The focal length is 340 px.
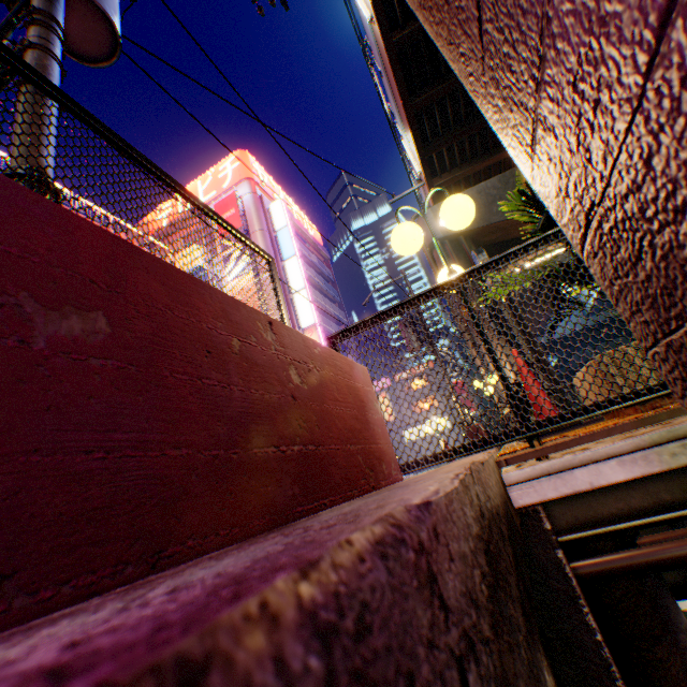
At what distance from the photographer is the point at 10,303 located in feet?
1.91

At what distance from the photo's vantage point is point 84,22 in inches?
164

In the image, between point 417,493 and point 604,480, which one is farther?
point 604,480

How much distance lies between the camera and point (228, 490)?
840mm

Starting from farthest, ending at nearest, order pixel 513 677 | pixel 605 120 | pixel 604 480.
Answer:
pixel 604 480
pixel 605 120
pixel 513 677

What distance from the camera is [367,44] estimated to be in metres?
11.1

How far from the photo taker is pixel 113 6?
4332mm

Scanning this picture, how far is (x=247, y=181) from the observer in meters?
32.4

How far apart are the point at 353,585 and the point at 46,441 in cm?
59

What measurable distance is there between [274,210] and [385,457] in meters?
33.7

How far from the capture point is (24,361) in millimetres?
566

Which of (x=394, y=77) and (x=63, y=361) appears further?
(x=394, y=77)

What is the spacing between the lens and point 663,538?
2164 millimetres

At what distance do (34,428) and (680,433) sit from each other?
8.92 ft

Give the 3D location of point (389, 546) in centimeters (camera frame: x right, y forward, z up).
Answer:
(4, 28, -16)

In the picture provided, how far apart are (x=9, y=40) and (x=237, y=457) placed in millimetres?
6669

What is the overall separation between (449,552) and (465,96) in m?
12.8

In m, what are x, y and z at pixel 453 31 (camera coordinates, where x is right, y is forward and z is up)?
(0.48, 1.51, 1.37)

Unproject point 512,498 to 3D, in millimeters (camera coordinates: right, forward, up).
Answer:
(1009, 2051, -926)

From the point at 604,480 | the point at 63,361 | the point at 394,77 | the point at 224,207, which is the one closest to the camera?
the point at 63,361

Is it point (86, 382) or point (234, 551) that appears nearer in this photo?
point (234, 551)

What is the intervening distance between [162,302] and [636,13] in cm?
116

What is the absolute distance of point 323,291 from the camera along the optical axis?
39.5 metres
